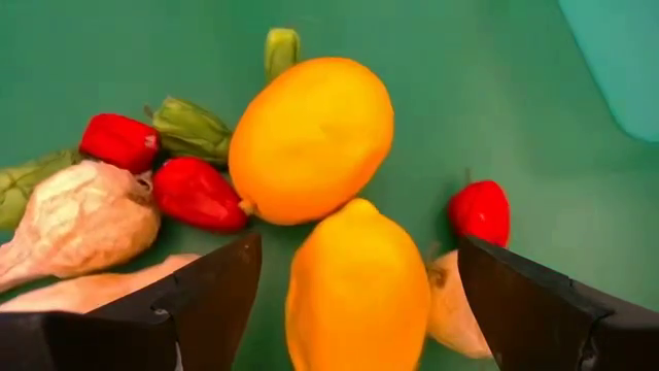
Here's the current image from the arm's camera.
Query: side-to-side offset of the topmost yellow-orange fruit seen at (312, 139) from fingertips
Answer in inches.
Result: Left by 0.7 inches.
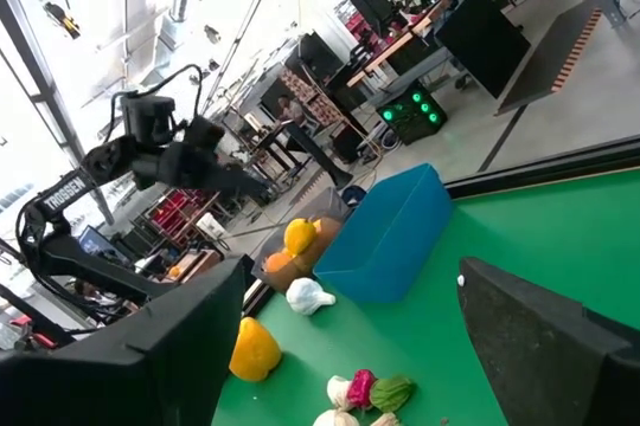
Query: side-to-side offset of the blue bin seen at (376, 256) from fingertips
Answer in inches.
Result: Right by 2.2 inches.
